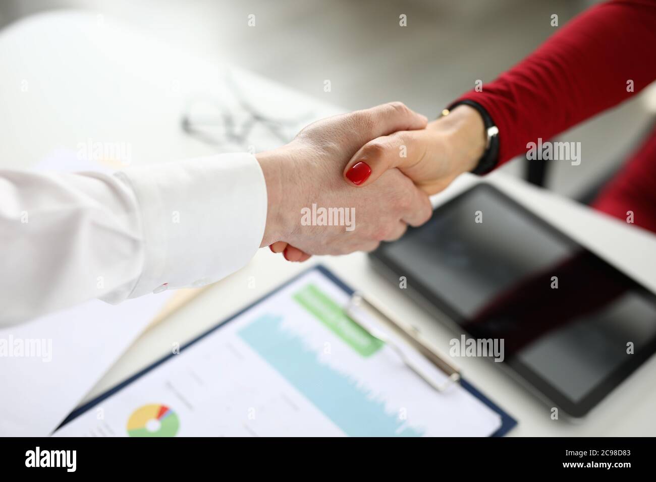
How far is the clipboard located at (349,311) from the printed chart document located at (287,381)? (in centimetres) Estimated: 7.2 centimetres.
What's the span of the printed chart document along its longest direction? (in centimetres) I'd say 29.2 centimetres.
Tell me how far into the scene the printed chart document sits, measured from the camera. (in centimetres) 65.1 centimetres from the camera.
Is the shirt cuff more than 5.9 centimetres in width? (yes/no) Yes.
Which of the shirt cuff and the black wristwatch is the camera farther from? It's the black wristwatch.
